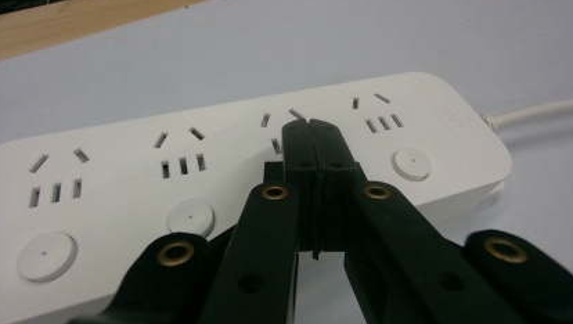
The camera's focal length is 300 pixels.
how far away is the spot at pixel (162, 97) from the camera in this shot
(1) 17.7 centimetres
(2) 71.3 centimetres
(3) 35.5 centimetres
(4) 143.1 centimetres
1
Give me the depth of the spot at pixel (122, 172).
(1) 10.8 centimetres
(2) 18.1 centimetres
1
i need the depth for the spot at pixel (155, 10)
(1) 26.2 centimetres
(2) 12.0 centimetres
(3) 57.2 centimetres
1
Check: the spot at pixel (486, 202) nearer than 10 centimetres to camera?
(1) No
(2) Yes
1
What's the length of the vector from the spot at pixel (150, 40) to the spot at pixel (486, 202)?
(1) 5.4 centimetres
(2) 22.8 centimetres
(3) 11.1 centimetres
2
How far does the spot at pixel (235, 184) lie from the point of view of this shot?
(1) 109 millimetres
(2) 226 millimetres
1
